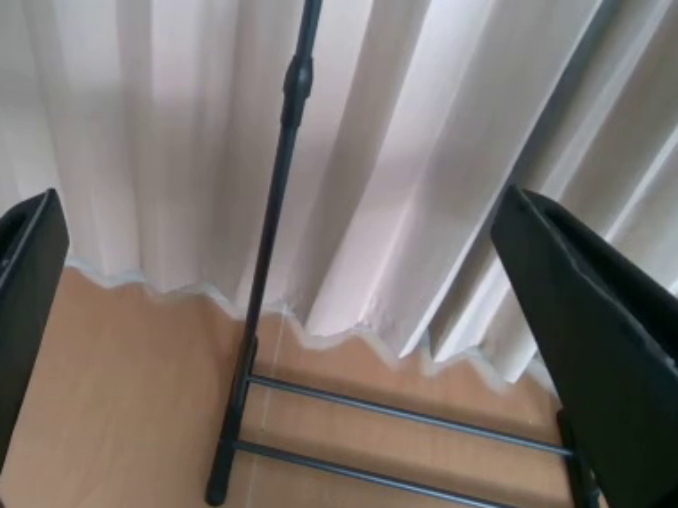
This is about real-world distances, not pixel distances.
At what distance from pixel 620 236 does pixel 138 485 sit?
1.067 m

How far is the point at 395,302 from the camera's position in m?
1.379

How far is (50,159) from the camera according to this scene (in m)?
1.181

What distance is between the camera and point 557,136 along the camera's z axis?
3.315 ft

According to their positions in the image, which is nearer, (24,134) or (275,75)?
(275,75)

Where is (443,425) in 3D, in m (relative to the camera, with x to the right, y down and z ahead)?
(0.225, 0.380, 1.368)

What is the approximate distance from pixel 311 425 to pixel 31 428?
1.952 feet

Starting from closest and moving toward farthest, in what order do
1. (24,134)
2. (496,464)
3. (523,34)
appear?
1. (523,34)
2. (24,134)
3. (496,464)

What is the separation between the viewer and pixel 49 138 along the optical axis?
1138 millimetres

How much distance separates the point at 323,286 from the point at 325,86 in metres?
0.461

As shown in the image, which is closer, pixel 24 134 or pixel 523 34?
pixel 523 34

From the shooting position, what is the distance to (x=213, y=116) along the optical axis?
1111 millimetres

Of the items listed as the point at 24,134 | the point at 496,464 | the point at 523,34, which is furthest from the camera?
the point at 496,464

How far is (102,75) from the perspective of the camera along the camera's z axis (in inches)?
40.42

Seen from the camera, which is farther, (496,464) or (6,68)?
(496,464)

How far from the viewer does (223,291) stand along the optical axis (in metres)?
1.432

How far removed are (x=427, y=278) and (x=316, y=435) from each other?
41.3 centimetres

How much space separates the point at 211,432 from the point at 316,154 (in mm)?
627

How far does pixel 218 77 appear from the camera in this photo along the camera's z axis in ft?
3.455

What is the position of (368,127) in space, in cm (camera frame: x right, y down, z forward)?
(4.9, -22.7, 105.3)

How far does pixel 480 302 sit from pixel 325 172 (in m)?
0.446

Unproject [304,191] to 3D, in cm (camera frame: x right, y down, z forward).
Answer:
(-7.5, -13.0, 120.5)

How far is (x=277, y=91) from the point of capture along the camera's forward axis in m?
1.015
